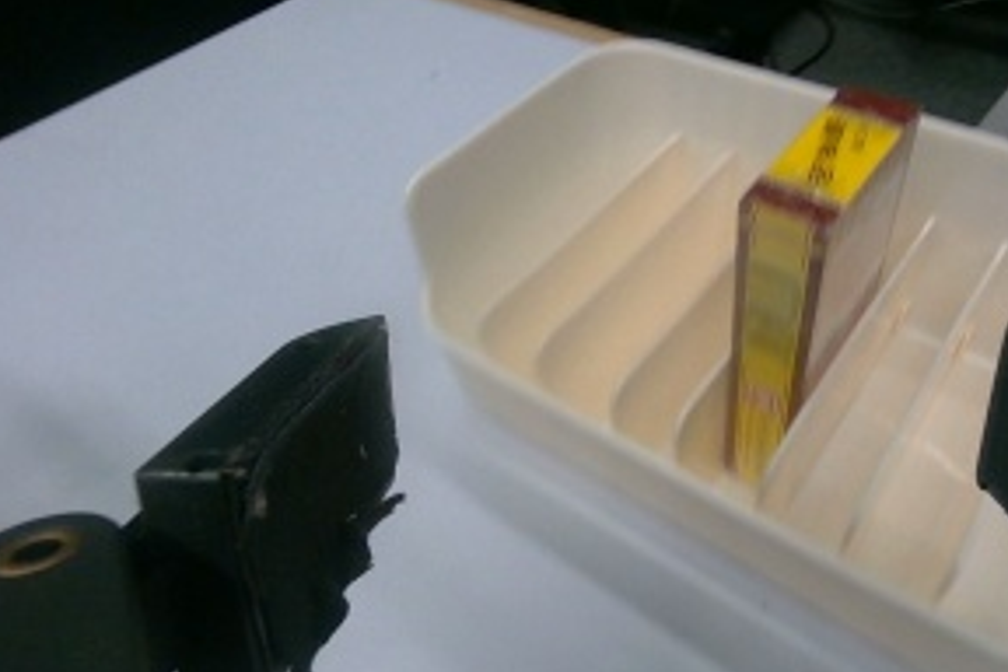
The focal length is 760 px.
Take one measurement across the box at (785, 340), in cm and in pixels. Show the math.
Real span ≈ 12.4 cm
Opposite edges: (750, 481), (848, 88)
Apparent span = √((848 − 750)² + (481 − 88)²) = 405 px
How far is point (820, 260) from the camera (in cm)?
17.9
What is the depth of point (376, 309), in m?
0.343
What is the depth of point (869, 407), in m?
0.285
